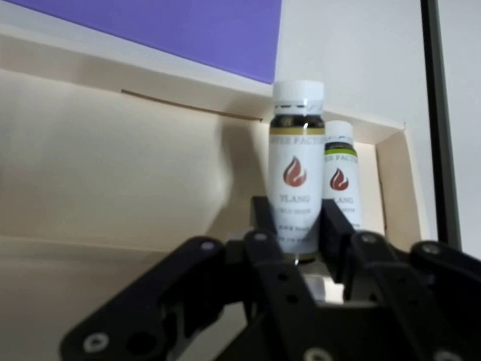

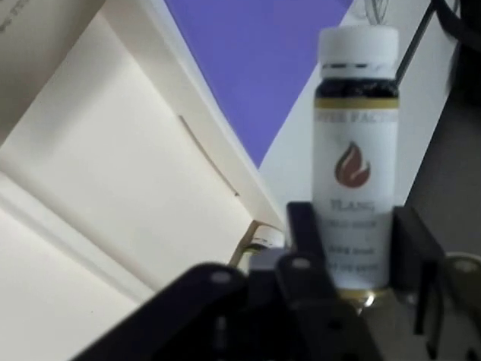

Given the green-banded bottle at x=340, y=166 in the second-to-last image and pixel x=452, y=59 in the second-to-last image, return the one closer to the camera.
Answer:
the green-banded bottle at x=340, y=166 in the second-to-last image
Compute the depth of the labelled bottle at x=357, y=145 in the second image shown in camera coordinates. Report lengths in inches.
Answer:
6.0 inches
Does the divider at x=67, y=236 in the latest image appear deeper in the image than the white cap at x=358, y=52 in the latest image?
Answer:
yep
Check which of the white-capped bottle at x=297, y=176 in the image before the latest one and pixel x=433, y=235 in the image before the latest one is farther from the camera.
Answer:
pixel x=433, y=235 in the image before the latest one
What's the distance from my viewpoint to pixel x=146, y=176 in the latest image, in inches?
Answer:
10.9 inches
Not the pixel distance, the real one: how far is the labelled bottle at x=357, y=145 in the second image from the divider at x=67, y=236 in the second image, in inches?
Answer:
5.6 inches
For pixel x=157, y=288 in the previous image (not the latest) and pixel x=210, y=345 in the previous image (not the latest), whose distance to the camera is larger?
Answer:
pixel x=210, y=345 in the previous image (not the latest)
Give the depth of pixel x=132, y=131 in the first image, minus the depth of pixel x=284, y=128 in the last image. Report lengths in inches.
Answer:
-8.0 inches
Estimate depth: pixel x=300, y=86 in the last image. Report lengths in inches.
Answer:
15.8 inches
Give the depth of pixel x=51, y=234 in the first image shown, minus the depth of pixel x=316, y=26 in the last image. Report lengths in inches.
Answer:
-9.8 inches
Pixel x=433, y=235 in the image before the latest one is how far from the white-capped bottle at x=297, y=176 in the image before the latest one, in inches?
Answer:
5.9 inches
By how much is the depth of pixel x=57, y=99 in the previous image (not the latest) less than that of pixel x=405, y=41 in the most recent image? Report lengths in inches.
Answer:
16.2 inches
